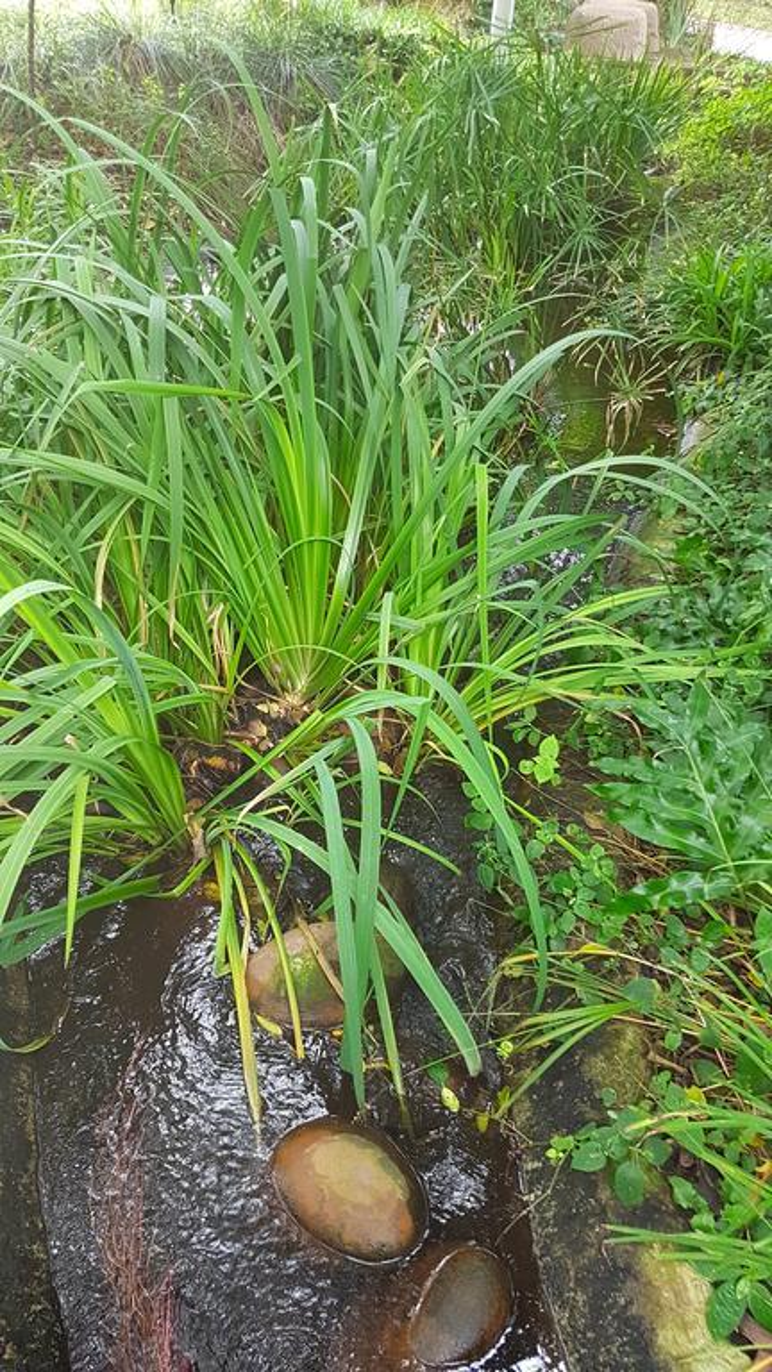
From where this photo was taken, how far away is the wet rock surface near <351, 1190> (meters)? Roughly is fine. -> The depth is 1.29 meters.
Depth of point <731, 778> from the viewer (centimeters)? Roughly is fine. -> The depth is 139 centimeters.
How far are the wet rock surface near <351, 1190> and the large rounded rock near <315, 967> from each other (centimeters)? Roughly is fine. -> Estimated: 30 centimeters.
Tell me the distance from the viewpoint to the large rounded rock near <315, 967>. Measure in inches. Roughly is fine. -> I'd say 58 inches.
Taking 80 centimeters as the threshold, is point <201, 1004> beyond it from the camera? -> yes
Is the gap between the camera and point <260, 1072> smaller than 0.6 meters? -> no
